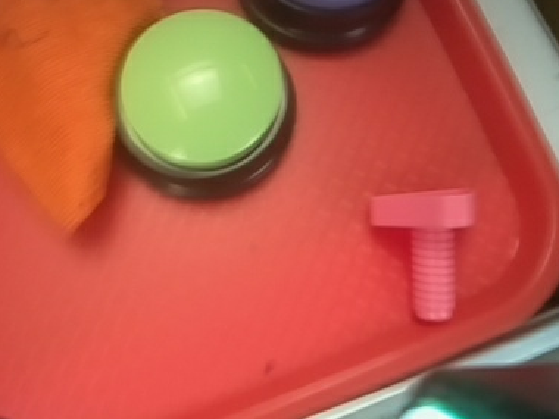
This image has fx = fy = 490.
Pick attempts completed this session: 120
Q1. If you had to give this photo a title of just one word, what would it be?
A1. Tray

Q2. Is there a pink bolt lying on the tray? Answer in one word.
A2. Yes

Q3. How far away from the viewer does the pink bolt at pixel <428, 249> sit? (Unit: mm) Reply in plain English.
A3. Maybe 257 millimeters.

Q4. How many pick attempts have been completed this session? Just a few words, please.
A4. 120 pick attempts

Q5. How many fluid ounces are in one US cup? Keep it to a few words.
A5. 8 fluid ounces

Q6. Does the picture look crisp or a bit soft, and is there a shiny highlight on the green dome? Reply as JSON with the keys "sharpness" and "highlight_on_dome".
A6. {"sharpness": "a bit soft", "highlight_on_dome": true}

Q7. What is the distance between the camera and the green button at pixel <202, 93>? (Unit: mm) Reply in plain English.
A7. Roughly 242 millimeters from the viewpoint.

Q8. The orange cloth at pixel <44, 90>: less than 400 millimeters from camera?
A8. yes

